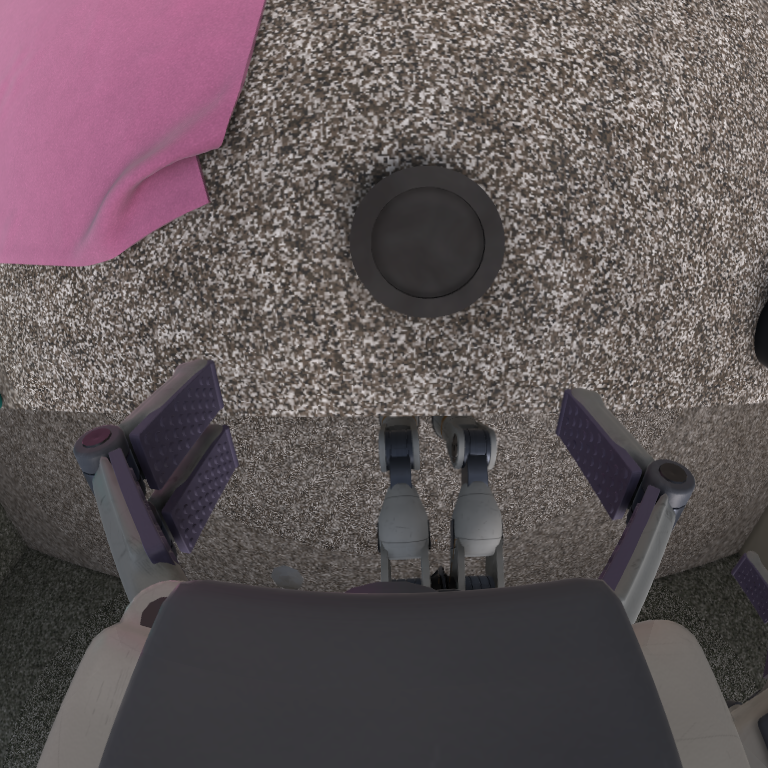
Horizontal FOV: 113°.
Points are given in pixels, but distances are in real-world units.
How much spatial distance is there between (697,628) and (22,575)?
14.084 feet

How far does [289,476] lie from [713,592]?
8.413ft

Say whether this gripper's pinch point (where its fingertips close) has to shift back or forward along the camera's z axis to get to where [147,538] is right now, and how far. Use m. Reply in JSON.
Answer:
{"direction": "back", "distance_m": 0.079}

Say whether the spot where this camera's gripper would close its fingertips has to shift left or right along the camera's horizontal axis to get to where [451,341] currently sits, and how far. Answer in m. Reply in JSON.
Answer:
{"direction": "right", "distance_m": 0.053}

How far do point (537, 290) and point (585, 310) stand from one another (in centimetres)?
5.0

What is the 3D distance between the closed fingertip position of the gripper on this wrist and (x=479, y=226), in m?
0.182

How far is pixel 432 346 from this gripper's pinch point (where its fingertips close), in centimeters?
19.5

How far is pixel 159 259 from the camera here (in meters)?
0.287

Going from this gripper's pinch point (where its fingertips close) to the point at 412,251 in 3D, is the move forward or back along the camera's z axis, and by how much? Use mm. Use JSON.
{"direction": "forward", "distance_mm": 129}

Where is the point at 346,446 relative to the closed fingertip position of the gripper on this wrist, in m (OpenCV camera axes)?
(-0.133, 0.206, 1.194)

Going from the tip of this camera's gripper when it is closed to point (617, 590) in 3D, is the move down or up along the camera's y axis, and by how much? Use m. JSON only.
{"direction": "down", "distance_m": 0.027}

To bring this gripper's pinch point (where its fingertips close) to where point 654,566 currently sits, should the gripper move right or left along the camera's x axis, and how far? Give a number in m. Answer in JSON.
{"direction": "right", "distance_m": 0.055}

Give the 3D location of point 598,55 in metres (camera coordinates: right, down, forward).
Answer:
(0.176, -0.270, 0.202)

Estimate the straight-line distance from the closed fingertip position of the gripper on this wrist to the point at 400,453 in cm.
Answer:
69.7

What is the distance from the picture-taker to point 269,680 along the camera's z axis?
0.61 inches

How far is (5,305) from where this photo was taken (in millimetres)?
300

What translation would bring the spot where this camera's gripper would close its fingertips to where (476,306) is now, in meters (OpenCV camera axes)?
(0.072, -0.073, 0.171)

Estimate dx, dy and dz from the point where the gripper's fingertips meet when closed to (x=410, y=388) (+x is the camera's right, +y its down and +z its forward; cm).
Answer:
(2.0, -0.7, 20.4)

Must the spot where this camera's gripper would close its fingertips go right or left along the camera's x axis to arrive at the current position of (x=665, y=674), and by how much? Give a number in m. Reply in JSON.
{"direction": "right", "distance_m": 0.029}

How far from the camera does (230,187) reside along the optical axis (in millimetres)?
263
